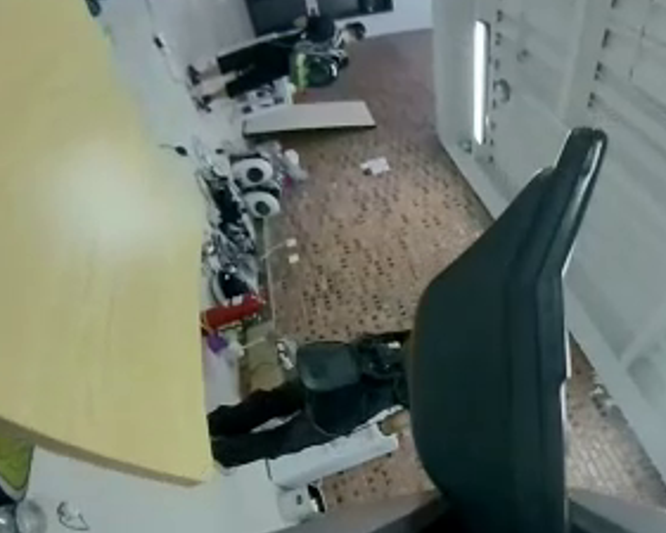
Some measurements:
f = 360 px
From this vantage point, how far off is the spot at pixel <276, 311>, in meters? 3.431 m or so.
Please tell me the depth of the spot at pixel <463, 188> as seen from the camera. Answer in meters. The spot at pixel <463, 188> sits about 3.779 m away.
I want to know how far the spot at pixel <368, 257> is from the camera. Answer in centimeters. Approximately 354.2 cm.
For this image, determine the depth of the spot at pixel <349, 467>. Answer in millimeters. Estimated at 2244 mm.
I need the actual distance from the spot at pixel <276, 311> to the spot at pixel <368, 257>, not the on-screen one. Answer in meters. Close to 0.993 m.
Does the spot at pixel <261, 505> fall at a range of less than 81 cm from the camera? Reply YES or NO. NO.
